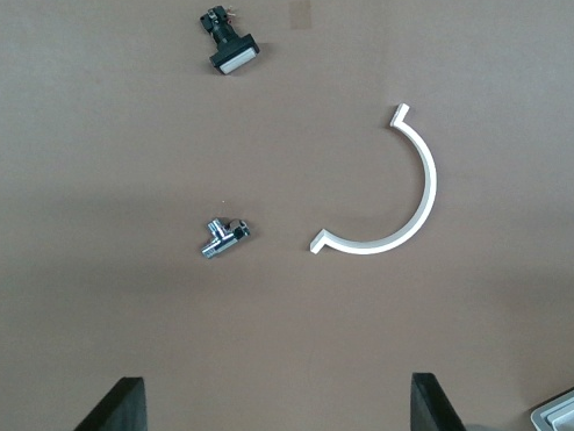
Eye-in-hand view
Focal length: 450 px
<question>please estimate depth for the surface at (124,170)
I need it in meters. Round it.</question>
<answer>0.53 m.</answer>
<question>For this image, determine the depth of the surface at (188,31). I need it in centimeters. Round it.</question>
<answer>49 cm.</answer>
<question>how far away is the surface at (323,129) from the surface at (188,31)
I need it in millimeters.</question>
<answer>181 mm.</answer>
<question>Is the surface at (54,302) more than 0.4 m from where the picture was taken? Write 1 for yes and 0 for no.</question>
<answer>1</answer>
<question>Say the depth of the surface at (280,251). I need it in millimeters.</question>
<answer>538 mm.</answer>
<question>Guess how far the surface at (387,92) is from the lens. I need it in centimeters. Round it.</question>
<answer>50 cm.</answer>
